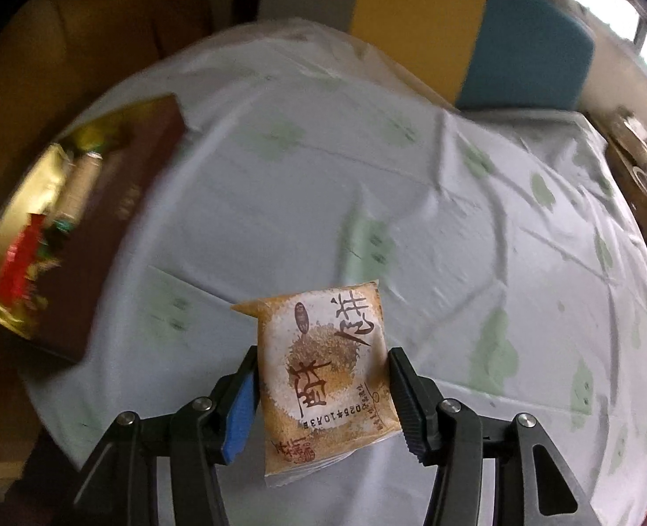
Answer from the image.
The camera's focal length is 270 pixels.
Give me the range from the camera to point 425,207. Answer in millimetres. Estimated at 208 millimetres.
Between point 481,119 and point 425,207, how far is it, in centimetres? Roughly 65.2 centimetres in a straight line.
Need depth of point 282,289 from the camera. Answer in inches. Estimated at 6.5 inches.
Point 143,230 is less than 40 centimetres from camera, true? yes
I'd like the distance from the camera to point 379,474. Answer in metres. I'd estimate 0.112 metres.
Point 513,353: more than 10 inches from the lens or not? no
